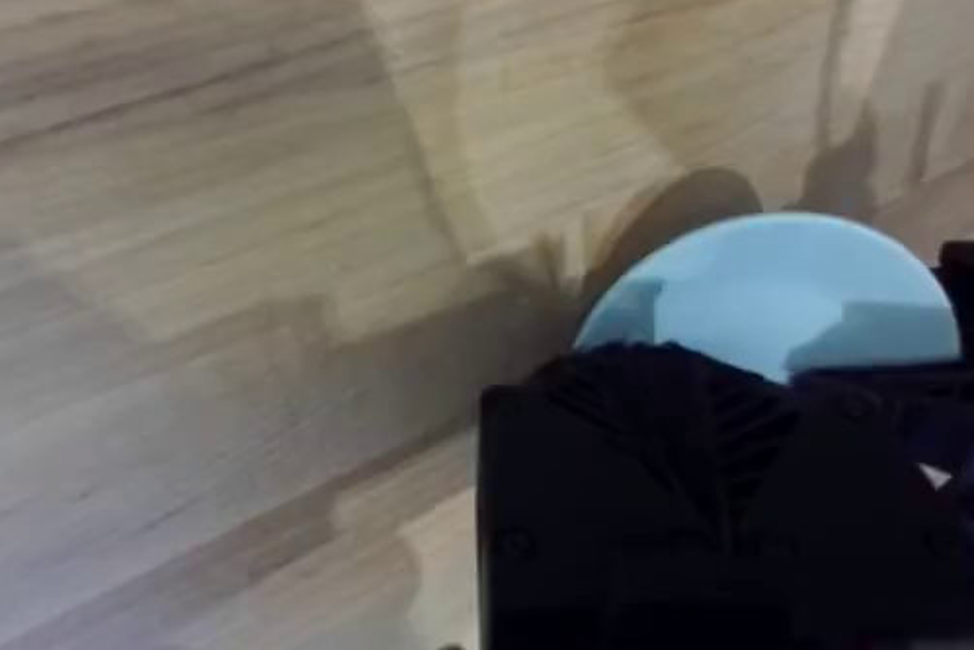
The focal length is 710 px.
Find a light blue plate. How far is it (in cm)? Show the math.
Location: (789, 291)
Edges: (587, 323), (931, 276)
Size in pixels = √((931 - 587)² + (323 - 276)²) = 347 px
Actual size ≈ 10.3 cm
Distance from the camera = focal length × actual size / size in pixels = 710 × 10.3 / 347 = 21.1 cm
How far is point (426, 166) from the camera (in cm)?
15.4
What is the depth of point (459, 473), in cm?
20.1
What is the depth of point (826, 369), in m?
0.21
